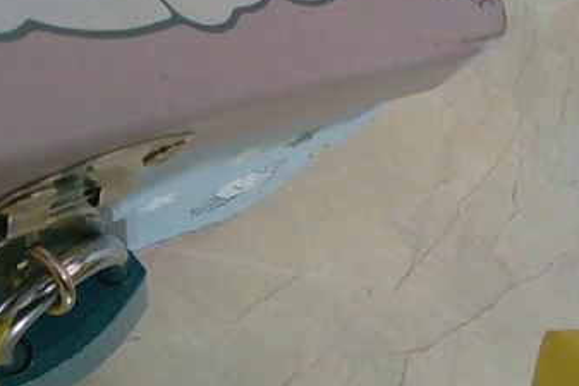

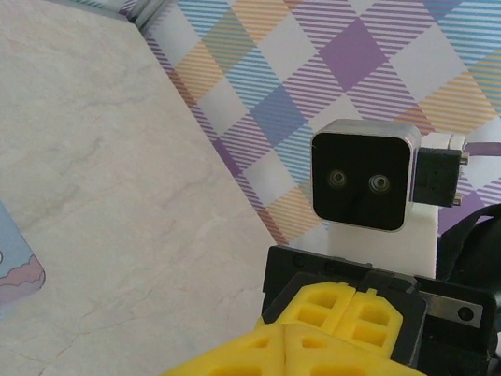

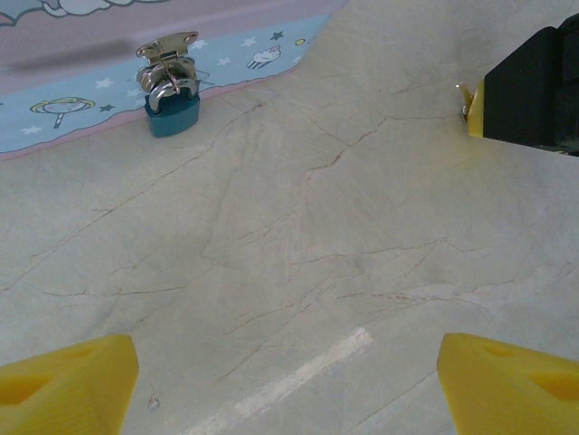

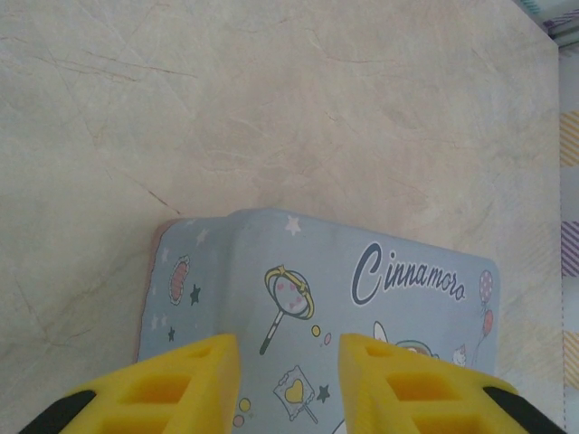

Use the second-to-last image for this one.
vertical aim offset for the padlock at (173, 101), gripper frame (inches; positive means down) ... -2
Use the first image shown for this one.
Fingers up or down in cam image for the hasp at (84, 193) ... up
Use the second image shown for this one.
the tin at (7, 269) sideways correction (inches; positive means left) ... +8
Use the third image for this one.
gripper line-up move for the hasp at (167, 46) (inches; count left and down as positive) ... (+2, -3)
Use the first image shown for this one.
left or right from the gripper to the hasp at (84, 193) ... left
